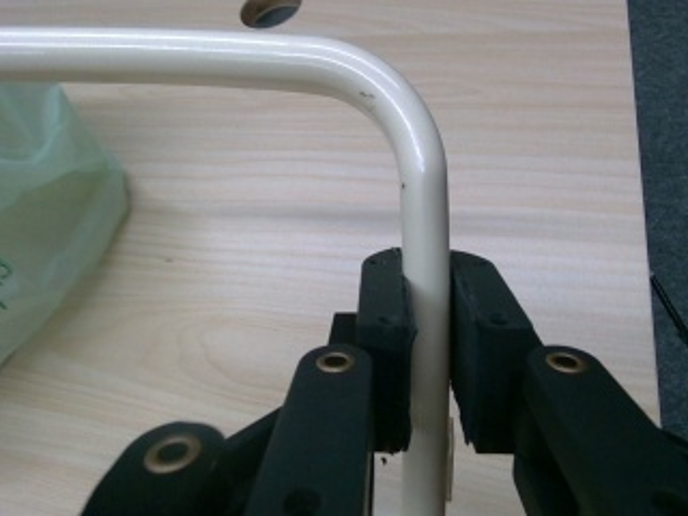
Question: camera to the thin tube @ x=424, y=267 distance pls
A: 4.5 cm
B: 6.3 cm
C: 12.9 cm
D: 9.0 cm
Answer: D

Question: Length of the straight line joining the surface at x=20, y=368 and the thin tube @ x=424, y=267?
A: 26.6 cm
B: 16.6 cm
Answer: A

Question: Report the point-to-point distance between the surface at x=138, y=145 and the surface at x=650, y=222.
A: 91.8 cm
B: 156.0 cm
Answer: A

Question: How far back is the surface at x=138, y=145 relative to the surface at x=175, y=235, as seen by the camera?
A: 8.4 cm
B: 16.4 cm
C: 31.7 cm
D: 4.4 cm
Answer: D

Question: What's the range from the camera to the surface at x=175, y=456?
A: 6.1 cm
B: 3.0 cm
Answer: A

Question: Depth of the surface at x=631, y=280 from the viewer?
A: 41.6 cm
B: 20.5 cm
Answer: B

